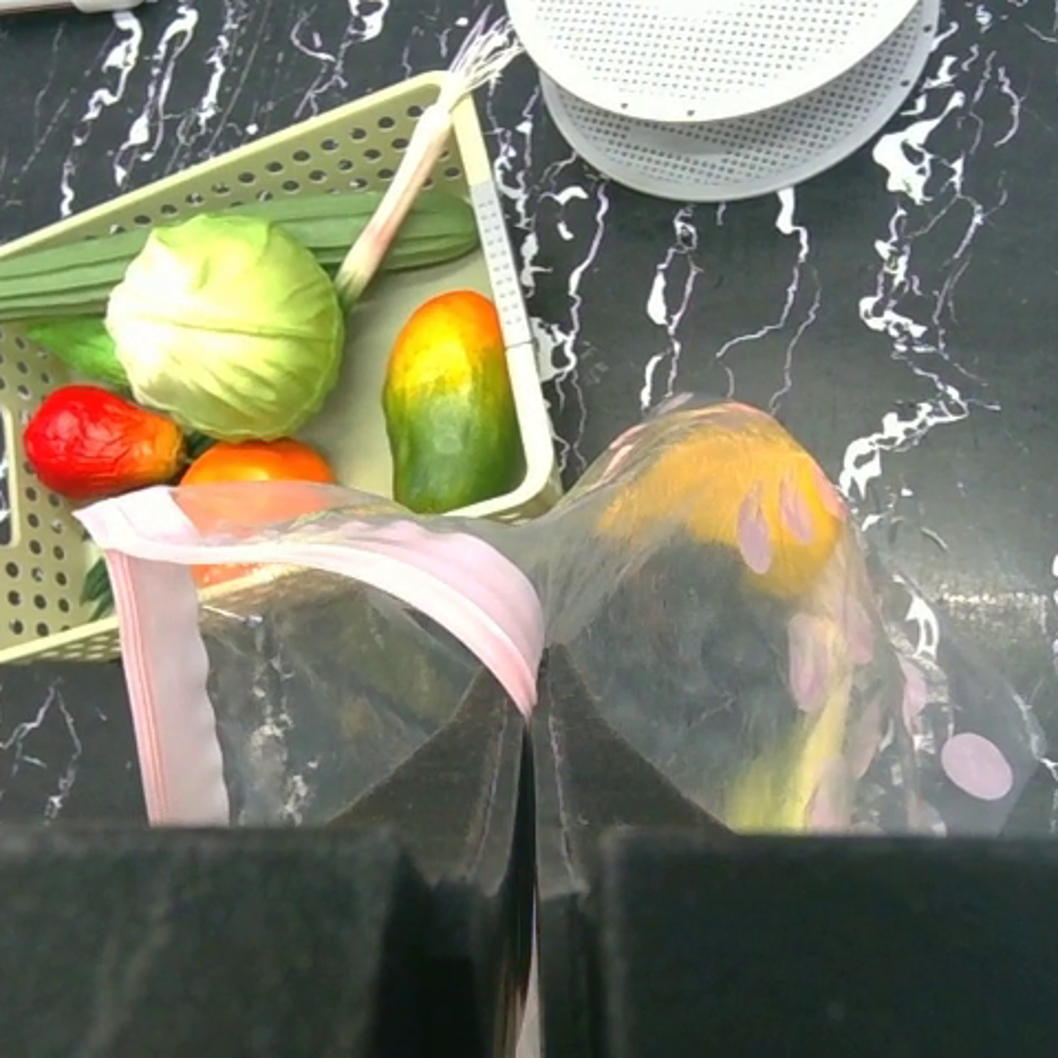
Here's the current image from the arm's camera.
Q1. Is the cabbage near (225, 318) more than 23 centimeters in width?
(A) Yes
(B) No
A1. (B)

Q2. Need the farther of the red pepper near (102, 446) and the cabbage near (225, 318) from the camera.
(A) the red pepper
(B) the cabbage
A2. (A)

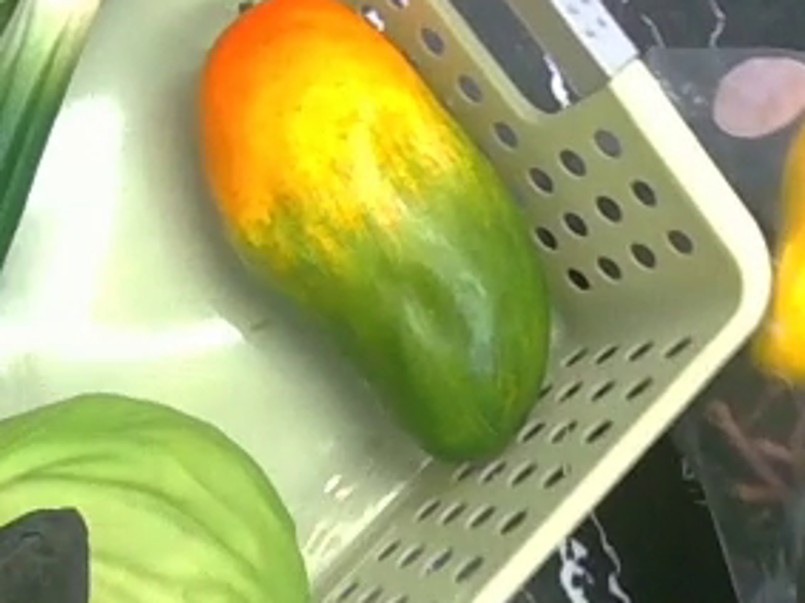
Q3. Is the orange-green fruit near (374, 220) more than 3 centimeters in width?
(A) No
(B) Yes
A3. (B)

